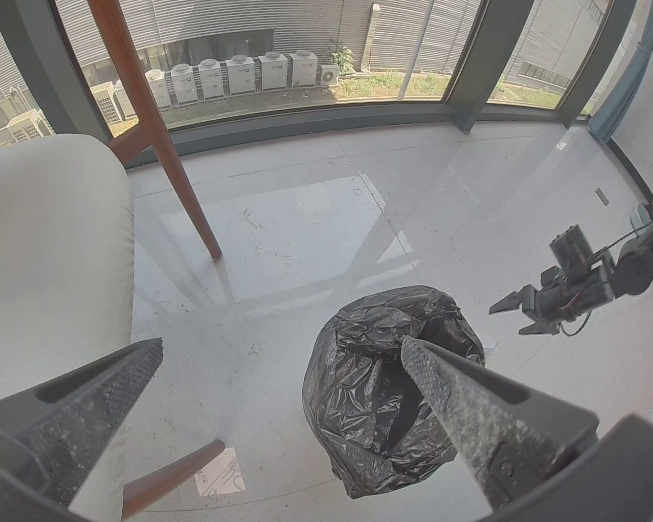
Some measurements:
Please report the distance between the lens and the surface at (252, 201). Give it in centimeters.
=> Approximately 66.1 centimeters.
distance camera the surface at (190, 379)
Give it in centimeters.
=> It's about 45.5 centimeters away.
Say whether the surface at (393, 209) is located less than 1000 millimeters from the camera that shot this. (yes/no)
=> yes
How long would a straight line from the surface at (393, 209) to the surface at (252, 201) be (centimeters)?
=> I get 40.7 centimeters.
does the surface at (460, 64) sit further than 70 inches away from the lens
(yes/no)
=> no
